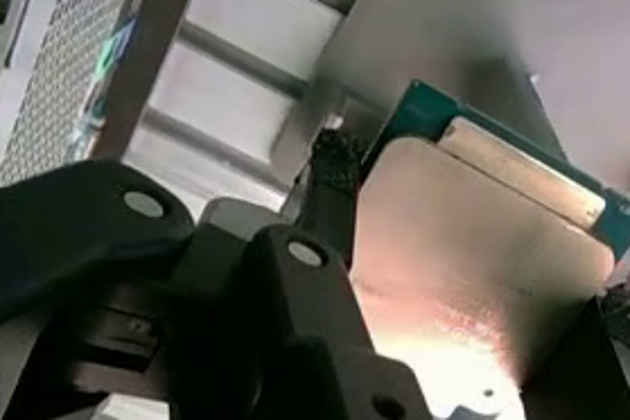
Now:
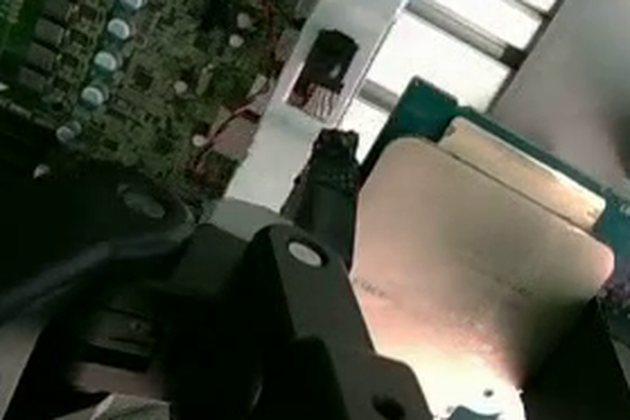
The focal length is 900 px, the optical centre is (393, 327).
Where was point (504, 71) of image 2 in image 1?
[334, 16]
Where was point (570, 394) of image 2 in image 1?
on the gripper
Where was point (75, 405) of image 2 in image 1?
on the gripper
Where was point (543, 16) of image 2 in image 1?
out of view
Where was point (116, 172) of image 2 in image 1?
on the gripper
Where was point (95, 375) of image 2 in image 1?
on the gripper
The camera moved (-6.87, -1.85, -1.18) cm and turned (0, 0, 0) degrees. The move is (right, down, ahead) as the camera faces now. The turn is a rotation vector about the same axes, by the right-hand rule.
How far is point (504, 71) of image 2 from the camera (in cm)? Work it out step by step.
In image 1: (334, 16)
Lens distortion: small
With the camera's turn undone = (334, 16) rotated by (0, 0, 0) degrees = (334, 16)
Disparity in x = 334 - 504 = -170 px
Pixels from centre = 334 - 393 = -59 px
Depth = (focal length * move right - pixels from centre * move ahead) / disparity = (900 * (-6.87) - (-59) * (-1.18)) / (-170) = (-6183 - 69.62) / (-170) = -6252.62 / (-170) = 36.8 cm
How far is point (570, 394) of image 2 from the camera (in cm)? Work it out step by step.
In image 1: it moves with the camera, so can't triangulate
Depth ~ 14.3 cm
